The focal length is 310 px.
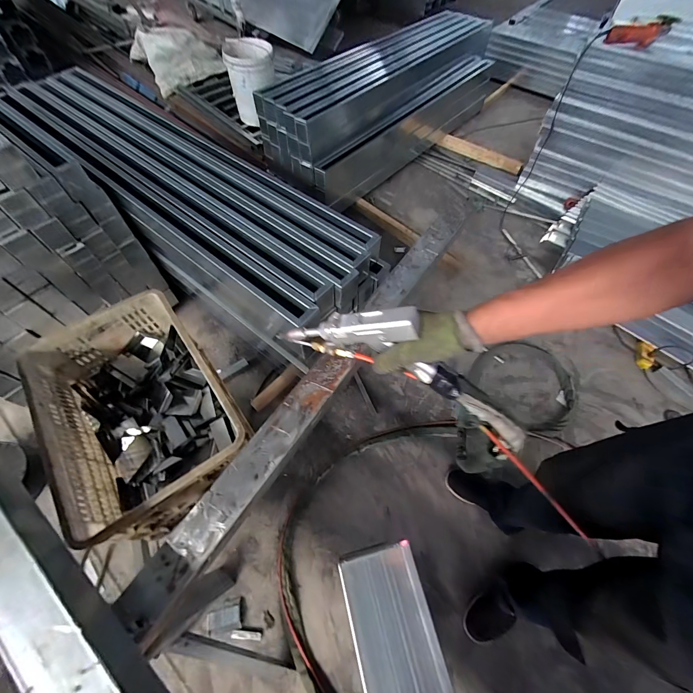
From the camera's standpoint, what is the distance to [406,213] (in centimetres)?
205.0

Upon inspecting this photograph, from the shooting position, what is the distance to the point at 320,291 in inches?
33.43

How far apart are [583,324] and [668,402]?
150.6 cm

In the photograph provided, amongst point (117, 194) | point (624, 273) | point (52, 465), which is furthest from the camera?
point (117, 194)

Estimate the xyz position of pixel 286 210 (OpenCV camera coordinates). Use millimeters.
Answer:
(-195, -438, 1007)

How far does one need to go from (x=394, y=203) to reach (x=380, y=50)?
0.817m

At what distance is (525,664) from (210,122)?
3163 mm

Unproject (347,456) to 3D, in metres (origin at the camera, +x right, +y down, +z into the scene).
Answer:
(0.005, 0.431, 1.230)

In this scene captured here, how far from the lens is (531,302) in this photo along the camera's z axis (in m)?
0.384

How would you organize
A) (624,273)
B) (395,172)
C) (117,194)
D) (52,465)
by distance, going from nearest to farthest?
(624,273), (52,465), (117,194), (395,172)

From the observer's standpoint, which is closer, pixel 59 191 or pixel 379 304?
pixel 379 304

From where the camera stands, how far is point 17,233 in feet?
2.972

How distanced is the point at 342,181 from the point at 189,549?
78.00 inches

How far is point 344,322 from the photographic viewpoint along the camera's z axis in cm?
45.8

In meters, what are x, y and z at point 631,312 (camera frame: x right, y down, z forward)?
(0.337, -0.040, 0.370)

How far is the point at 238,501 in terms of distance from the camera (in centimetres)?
59.8

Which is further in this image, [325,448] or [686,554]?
[325,448]

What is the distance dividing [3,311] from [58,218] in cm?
35.7

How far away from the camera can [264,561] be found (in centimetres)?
107.9

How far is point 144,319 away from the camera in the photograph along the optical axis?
886 millimetres

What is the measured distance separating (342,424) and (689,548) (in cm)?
101.7

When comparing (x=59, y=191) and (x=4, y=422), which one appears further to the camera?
(x=4, y=422)

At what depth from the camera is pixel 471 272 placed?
1.716 m
